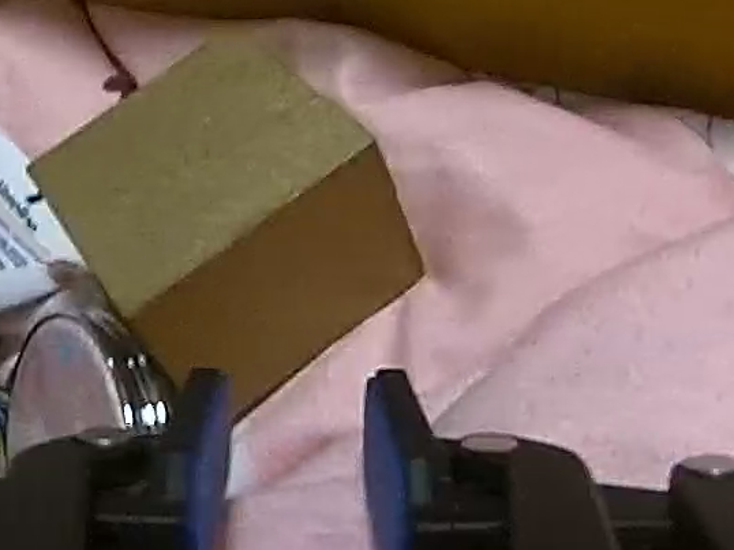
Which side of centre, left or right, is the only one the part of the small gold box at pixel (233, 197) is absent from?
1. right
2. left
1

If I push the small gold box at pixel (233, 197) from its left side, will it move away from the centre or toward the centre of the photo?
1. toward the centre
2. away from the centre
1

